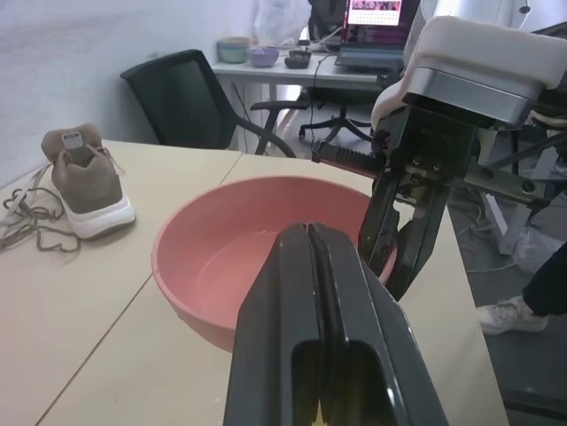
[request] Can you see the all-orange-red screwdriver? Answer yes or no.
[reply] No.
